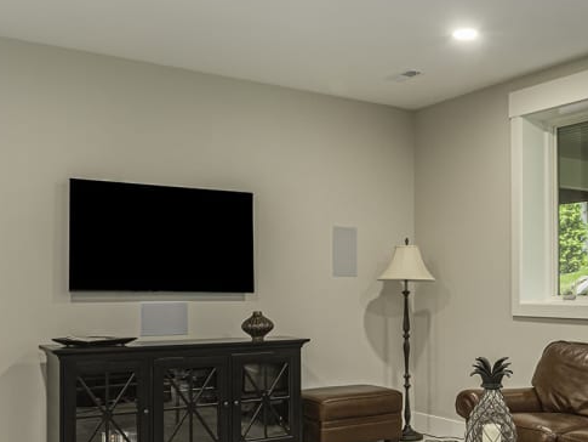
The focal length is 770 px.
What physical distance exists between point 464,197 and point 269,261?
156cm

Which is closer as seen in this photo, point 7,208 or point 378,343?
point 7,208

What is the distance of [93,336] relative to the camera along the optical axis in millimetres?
5181

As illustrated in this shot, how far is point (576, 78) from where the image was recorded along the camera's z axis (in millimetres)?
4908

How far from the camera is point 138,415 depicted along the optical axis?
479 centimetres

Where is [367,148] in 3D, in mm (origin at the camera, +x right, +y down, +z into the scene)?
(625, -569, 6269)

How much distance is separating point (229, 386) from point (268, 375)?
296mm

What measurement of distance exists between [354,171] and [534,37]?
2.00 metres

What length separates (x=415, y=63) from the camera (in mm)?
5200

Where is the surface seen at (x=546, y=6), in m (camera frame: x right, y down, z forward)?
(1.38, -1.16, 4.11)

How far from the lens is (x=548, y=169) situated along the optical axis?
214 inches

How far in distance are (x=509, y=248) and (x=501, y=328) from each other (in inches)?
23.3

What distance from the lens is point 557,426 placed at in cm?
382

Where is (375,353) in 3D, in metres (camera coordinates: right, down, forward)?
(0.67, 1.08, 6.14)

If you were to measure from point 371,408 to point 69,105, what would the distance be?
280 cm

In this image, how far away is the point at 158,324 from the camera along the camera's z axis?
5.38 meters

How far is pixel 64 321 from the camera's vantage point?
16.9ft

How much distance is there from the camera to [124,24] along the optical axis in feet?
15.6

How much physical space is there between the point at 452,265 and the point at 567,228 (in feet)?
3.30

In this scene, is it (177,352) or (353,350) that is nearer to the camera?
(177,352)
